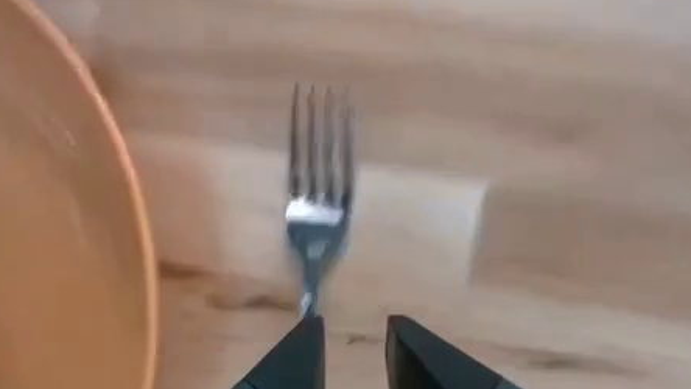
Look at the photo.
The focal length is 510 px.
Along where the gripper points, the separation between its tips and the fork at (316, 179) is 7.3 centimeters.
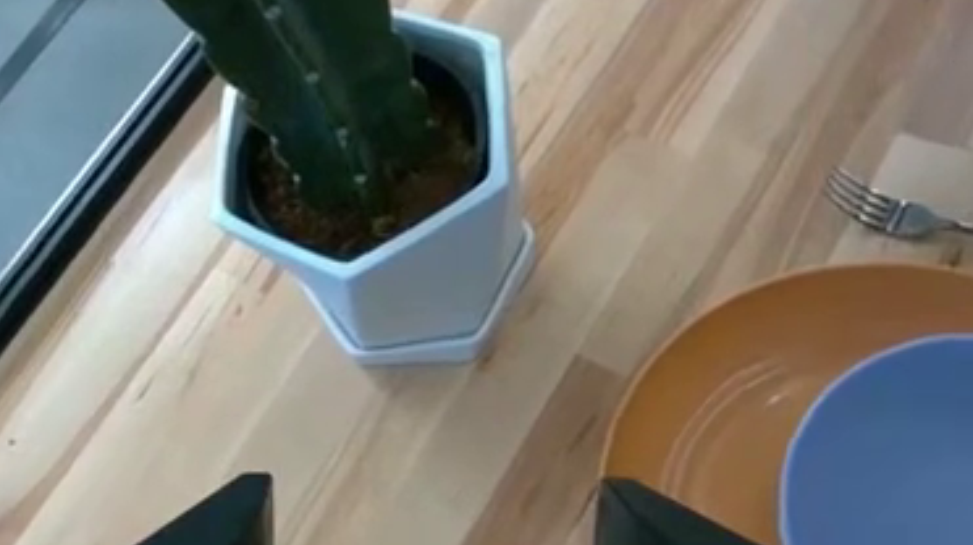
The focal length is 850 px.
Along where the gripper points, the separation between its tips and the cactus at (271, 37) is 20.1 centimeters.
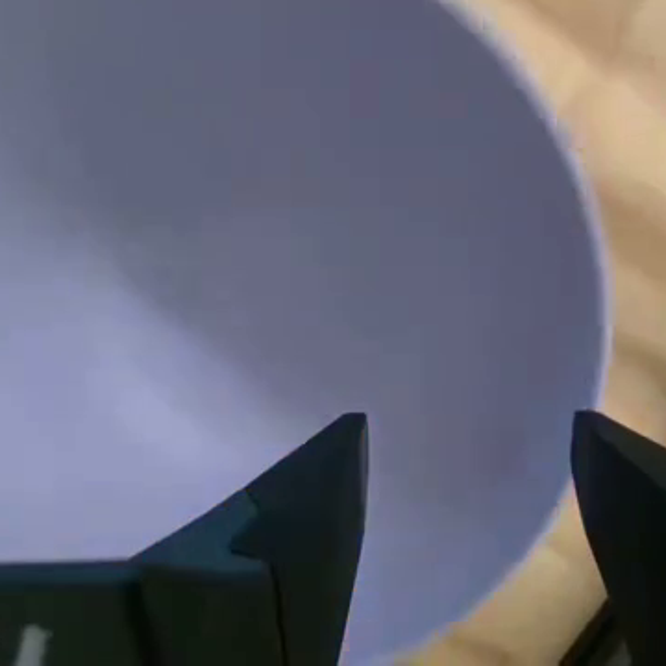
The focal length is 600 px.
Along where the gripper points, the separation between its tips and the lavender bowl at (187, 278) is 8.0 centimeters.
